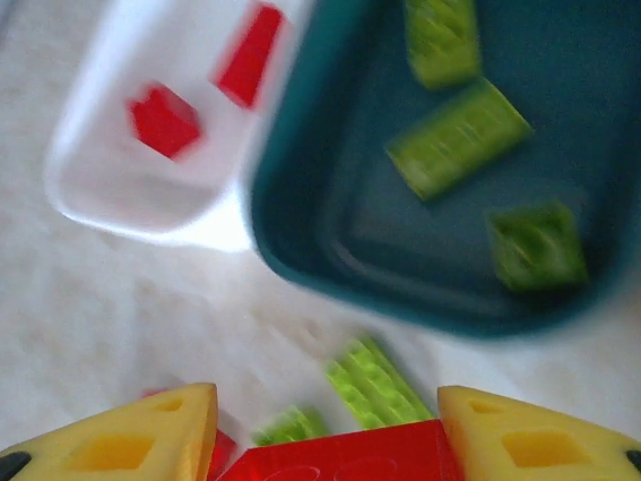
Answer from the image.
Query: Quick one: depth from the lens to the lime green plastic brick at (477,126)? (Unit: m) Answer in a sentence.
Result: The z-distance from the camera to the lime green plastic brick at (477,126) is 0.228 meters.
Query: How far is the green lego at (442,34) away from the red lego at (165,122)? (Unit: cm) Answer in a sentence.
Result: The red lego at (165,122) lies at a distance from the green lego at (442,34) of about 18.2 centimeters.
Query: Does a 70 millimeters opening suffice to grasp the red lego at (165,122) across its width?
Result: Yes
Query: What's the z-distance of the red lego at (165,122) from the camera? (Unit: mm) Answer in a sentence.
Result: The distance between the lens and the red lego at (165,122) is 297 millimeters.
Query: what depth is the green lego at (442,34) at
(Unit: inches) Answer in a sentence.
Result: The distance from the camera to the green lego at (442,34) is 9.6 inches.
